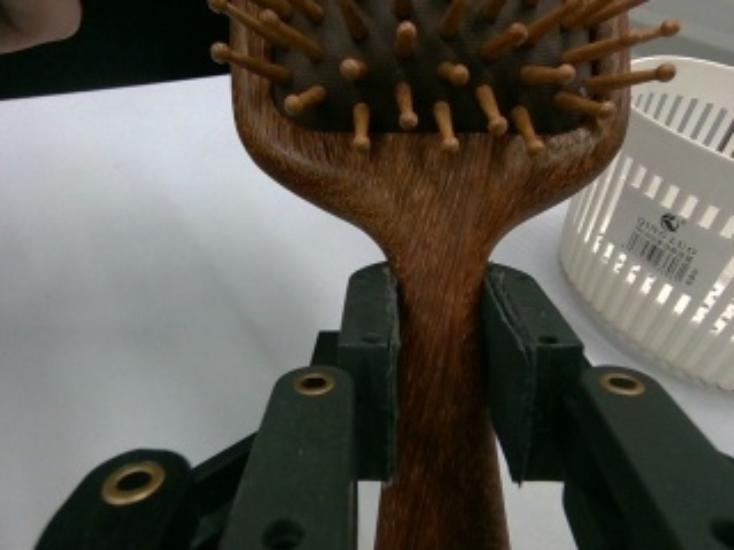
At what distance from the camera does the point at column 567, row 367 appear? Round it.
The point at column 567, row 367 sits about 7 centimetres away.
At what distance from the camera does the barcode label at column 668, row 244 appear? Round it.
The barcode label at column 668, row 244 sits about 20 centimetres away.
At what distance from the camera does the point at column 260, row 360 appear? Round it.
The point at column 260, row 360 sits about 22 centimetres away.
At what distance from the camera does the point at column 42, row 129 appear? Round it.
The point at column 42, row 129 sits about 36 centimetres away.
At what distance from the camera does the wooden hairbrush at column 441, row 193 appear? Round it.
The wooden hairbrush at column 441, row 193 sits about 9 centimetres away.
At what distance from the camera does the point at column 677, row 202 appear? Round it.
The point at column 677, row 202 sits about 19 centimetres away.
